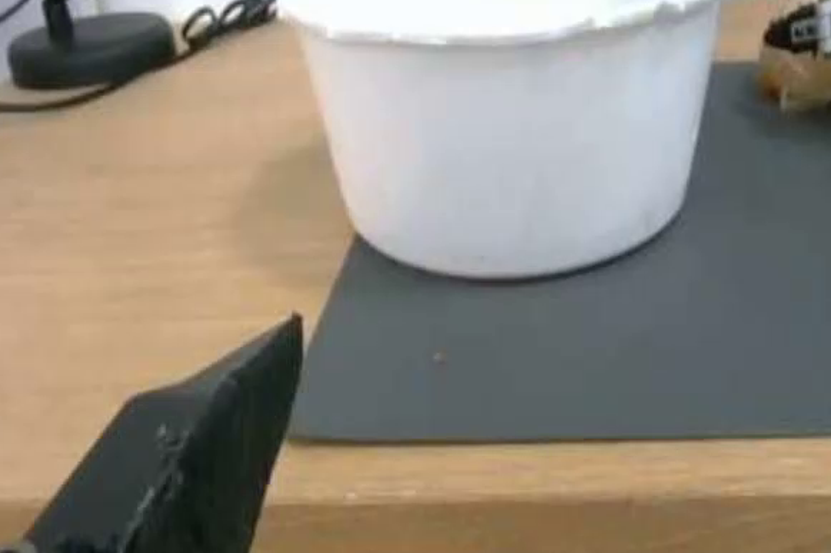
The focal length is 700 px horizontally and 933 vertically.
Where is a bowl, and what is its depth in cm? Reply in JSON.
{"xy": [517, 105], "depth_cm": 28.3}
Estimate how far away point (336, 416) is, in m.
0.280
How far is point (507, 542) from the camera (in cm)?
26.4
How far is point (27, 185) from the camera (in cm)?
47.1
